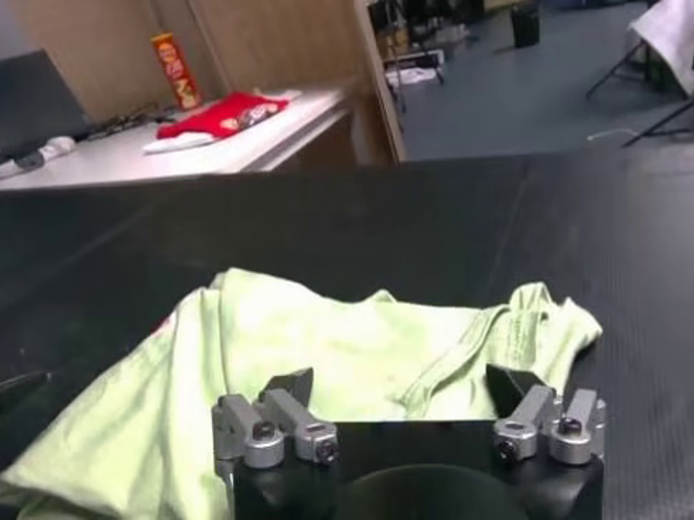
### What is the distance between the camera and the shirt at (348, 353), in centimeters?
Somewhere near 26.5cm.

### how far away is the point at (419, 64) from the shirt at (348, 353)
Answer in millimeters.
The distance is about 4984mm.

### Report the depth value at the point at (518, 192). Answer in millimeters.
That's 427mm.

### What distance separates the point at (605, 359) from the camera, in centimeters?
Somewhere near 24.6cm.

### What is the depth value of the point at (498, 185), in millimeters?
It's roughly 449mm from the lens.

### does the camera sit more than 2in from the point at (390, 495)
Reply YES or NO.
YES

